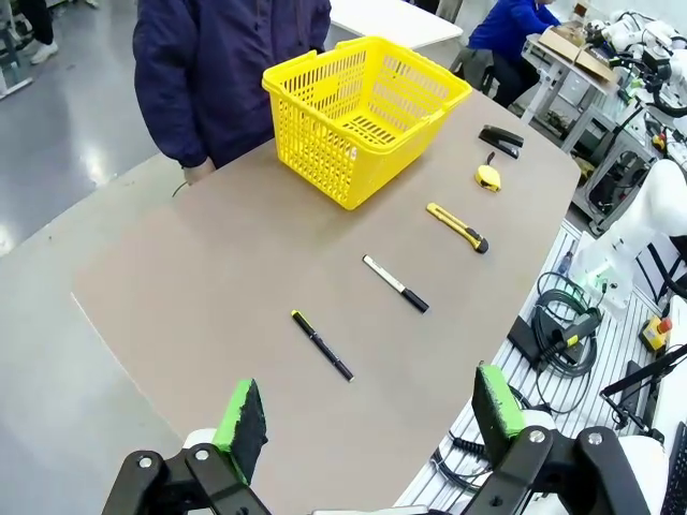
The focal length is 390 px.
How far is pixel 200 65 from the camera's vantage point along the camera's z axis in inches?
27.29

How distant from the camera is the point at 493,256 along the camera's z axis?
2.365 feet

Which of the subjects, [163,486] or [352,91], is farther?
[352,91]

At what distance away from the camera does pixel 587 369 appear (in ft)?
2.550

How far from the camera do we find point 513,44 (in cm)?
215.0

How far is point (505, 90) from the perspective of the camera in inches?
92.61

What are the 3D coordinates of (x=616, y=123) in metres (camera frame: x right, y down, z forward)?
(1.574, -0.796, 1.734)

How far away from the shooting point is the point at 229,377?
502mm

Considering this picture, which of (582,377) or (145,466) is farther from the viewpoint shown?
(582,377)

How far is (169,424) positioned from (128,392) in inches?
39.46

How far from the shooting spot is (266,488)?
43.1cm

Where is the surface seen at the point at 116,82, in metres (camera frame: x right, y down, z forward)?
(-1.579, -1.263, 2.190)

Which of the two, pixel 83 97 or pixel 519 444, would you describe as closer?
pixel 519 444

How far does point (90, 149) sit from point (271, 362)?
2008mm

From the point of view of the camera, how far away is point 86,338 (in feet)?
4.254

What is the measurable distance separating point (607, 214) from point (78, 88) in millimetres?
3746

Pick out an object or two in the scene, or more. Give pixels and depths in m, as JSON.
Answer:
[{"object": "basket", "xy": [364, 113], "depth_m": 0.869}]

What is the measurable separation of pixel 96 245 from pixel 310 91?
1.365 meters
